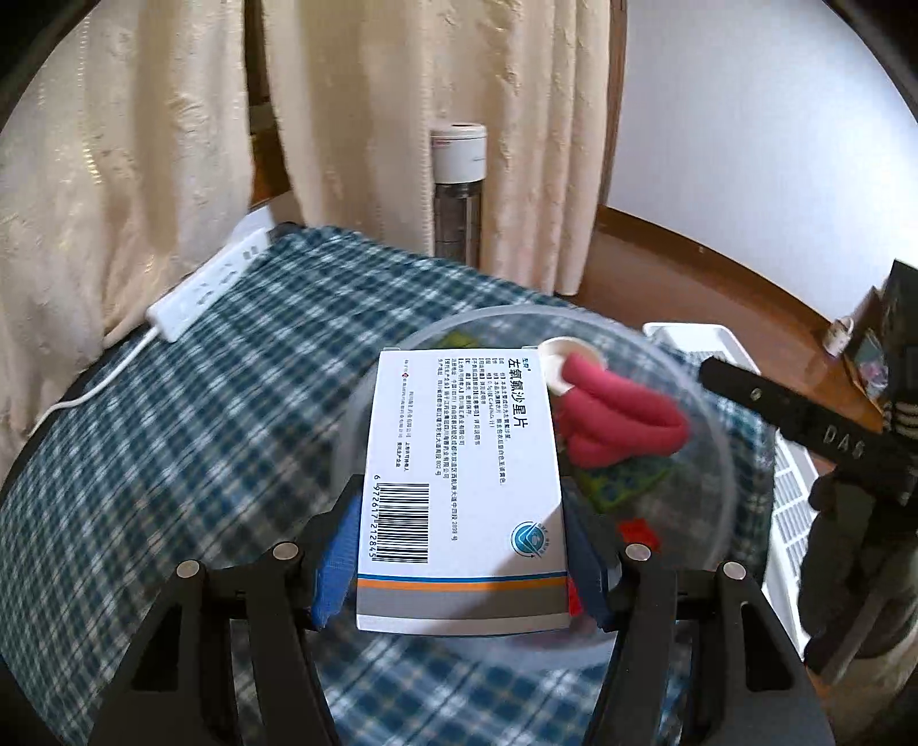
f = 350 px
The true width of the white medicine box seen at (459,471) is 6.1 centimetres.
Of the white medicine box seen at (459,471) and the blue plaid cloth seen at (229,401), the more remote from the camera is the blue plaid cloth.
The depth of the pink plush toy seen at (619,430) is 16.0 centimetres.
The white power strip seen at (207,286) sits 31.7 centimetres from the camera.
